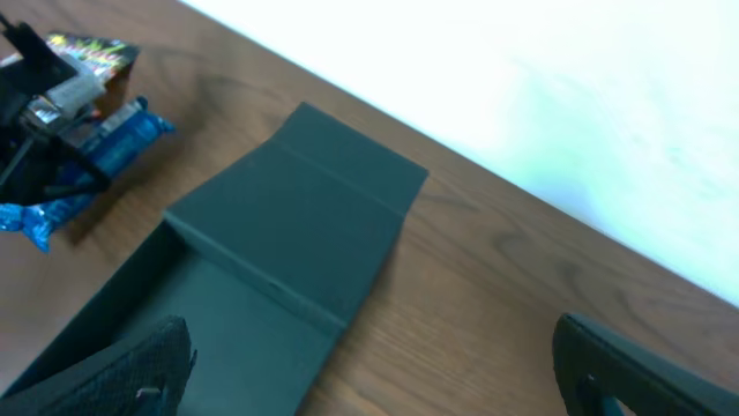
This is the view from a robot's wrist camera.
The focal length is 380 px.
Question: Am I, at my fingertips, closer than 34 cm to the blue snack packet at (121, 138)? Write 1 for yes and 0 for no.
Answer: 0

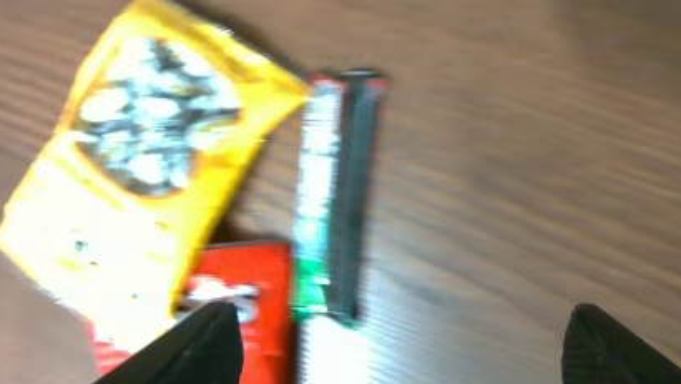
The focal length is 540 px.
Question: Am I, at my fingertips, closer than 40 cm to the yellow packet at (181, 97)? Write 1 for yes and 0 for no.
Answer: 1

